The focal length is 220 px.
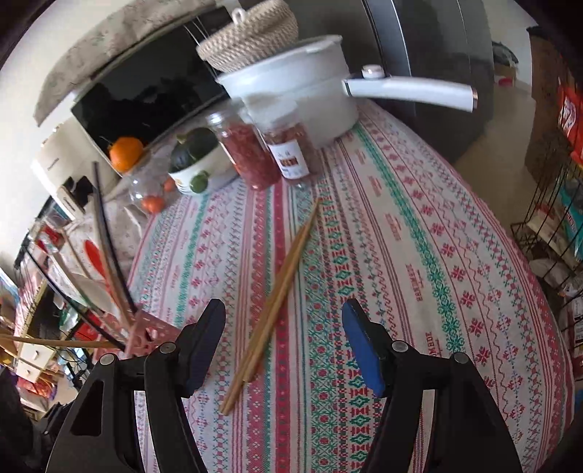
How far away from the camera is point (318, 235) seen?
0.26 meters

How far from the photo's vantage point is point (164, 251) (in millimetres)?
362

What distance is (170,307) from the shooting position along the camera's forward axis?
284 mm

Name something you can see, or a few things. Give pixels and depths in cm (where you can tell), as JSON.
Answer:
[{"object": "white pot", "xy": [302, 98], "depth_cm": 27.3}, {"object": "woven basket", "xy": [251, 32]}]

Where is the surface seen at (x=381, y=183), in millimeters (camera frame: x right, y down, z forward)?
(129, -83, 271)

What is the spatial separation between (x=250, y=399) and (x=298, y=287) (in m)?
0.13

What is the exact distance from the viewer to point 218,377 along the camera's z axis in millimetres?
202

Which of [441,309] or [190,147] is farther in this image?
[190,147]

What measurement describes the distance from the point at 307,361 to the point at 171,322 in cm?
19.8

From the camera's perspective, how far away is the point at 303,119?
301 millimetres

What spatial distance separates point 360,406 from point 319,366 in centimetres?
5.4

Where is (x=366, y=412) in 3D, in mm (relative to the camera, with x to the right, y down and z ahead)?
(67, 136, 137)

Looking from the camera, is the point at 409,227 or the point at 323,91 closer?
the point at 409,227

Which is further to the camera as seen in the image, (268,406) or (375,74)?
(375,74)

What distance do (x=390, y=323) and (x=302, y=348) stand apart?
0.08 m

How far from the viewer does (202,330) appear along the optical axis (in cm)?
8.7

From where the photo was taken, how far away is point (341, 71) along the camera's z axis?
26.5 cm

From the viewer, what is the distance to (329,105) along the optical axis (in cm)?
29.3
